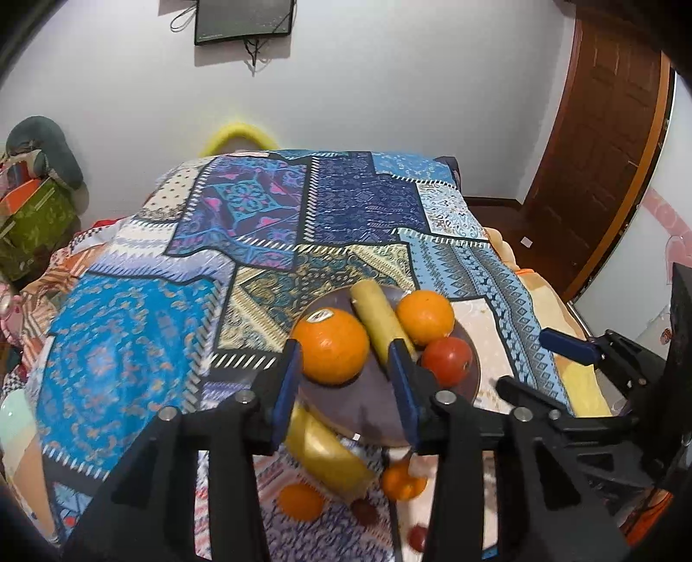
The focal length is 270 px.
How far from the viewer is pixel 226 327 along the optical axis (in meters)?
0.260

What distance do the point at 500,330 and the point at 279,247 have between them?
0.317 metres

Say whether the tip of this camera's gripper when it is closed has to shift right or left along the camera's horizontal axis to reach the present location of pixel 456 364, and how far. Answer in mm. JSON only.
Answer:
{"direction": "right", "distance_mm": 97}

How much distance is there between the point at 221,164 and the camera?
1.405ft

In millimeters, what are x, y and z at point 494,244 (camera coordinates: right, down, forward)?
(285, -67, 455)

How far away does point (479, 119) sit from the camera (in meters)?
1.268

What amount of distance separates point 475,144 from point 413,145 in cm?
47.2

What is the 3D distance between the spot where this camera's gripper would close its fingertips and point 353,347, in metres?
0.082

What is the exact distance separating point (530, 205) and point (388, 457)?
2.251 meters

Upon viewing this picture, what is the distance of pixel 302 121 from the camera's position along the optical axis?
41.94 inches

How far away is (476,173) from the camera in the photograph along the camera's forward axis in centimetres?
158.6

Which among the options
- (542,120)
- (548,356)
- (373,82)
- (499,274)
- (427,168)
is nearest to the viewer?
(548,356)

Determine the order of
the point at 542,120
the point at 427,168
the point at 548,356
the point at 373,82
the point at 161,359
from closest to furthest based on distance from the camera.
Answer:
the point at 161,359
the point at 548,356
the point at 427,168
the point at 373,82
the point at 542,120

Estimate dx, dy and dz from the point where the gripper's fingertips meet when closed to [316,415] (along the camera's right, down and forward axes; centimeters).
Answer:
(-2.4, 7.3, 5.9)

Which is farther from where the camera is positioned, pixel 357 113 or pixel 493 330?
pixel 357 113

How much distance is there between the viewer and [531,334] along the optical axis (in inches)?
11.56

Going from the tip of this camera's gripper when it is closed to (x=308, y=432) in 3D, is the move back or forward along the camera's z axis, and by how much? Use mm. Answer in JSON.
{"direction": "forward", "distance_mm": 43}

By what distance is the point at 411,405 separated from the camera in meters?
0.074

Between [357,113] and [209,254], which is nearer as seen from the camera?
[209,254]

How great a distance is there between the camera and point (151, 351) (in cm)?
20.8

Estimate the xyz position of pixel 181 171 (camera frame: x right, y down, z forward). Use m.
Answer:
(-0.307, -0.200, 0.396)

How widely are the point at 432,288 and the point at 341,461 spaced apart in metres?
0.247

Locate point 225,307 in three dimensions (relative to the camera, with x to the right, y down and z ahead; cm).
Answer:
(-13.6, 3.2, 27.5)

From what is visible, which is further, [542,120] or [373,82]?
[542,120]

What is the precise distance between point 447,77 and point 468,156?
1.862 ft

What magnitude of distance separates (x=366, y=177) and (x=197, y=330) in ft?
1.314

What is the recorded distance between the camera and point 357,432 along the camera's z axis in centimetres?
18.3
